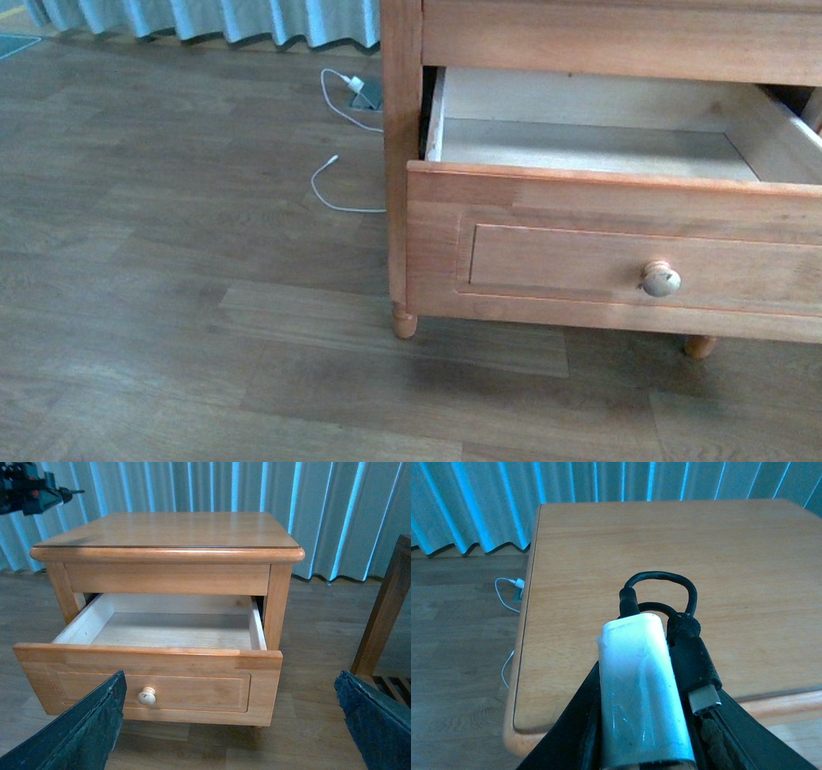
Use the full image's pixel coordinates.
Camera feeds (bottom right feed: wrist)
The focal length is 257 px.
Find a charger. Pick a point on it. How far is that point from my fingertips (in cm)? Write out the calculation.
Where the fingertips would meet: pixel (638, 673), depth ~ 10.2 cm
Charger: pixel (632, 648), depth ~ 7.7 cm
Forward = object depth - fingertip depth = 7.7 - 10.2 = -2.5 cm
Right of the fingertips ~ -0.4 cm
Down from the fingertips ~ -1.3 cm
Straight-line distance = sqrt(forward**2 + right**2 + down**2) = sqrt((-2.5)**2 + (-0.4)**2 + (-1.3)**2) = 2.8 cm
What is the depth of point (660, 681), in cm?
6.9
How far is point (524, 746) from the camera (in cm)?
15.8
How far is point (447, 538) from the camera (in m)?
1.193
